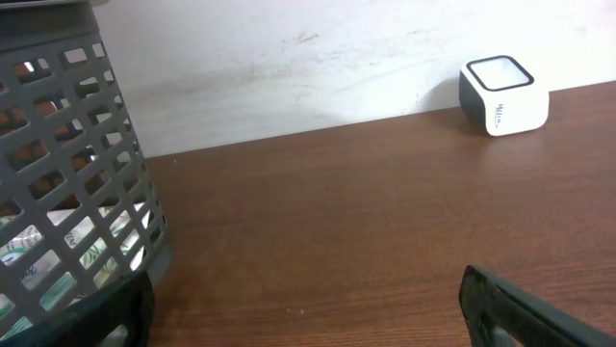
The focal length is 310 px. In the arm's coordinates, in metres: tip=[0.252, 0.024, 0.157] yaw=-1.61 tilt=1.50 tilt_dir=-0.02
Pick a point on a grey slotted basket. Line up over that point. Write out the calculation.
Grey slotted basket: pixel (73, 168)
Where the gripper would land: below the picture
Gap right in the picture ~ -0.181 m
Gap up in the picture ~ 0.138 m
Picture right, in the arm's axes = (cos(yaw), sin(yaw)) = (cos(-1.61), sin(-1.61)) = (-0.039, -0.999)
Picture up, in the arm's axes = (-sin(yaw), cos(yaw)) = (0.999, -0.039)
Move = gap right * picture right + gap up * picture up = -0.181 * (-0.039, -0.999) + 0.138 * (0.999, -0.039) = (0.145, 0.175) m
Goal = tip + move = (0.252, 0.024) + (0.145, 0.175) = (0.397, 0.199) m
Distance to move = sqrt(0.145**2 + 0.175**2) = 0.227 m
Already lined up (within 0.02 m)? 0.227 >= 0.02, so no
